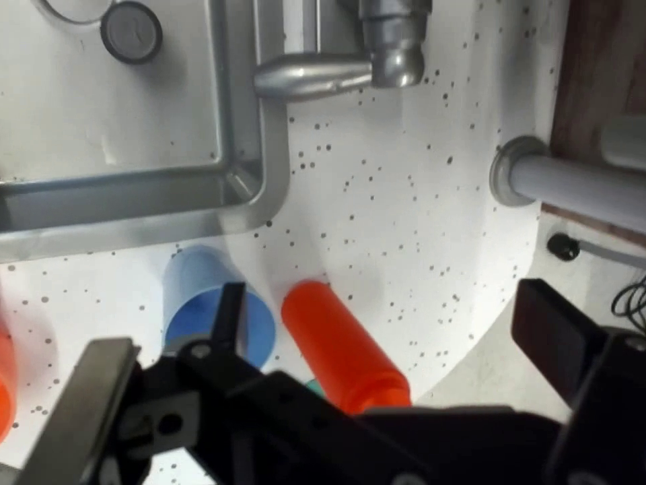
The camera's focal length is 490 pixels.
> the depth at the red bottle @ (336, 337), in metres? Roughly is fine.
The camera is 0.23 metres from the red bottle @ (336, 337).
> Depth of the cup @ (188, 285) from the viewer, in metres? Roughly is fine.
I'd say 0.21 metres.
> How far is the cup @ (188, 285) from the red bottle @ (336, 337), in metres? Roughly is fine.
Roughly 0.07 metres in a straight line.
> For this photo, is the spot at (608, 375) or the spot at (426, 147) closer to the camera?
That's the spot at (608, 375).
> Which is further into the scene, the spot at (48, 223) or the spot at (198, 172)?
The spot at (198, 172) is further.
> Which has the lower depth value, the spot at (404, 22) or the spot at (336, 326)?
The spot at (404, 22).
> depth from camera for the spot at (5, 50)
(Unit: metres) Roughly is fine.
0.25 metres, roughly.
